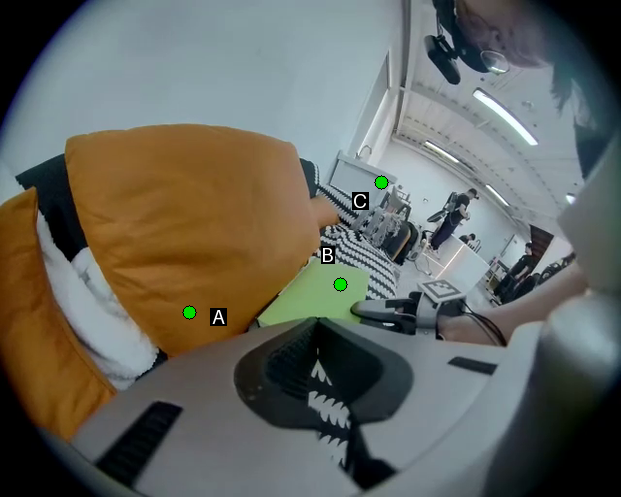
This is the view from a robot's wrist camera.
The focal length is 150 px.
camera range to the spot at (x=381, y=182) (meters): 1.049
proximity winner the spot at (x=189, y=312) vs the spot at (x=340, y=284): spot at (x=189, y=312)
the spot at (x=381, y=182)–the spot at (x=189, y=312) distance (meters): 1.297
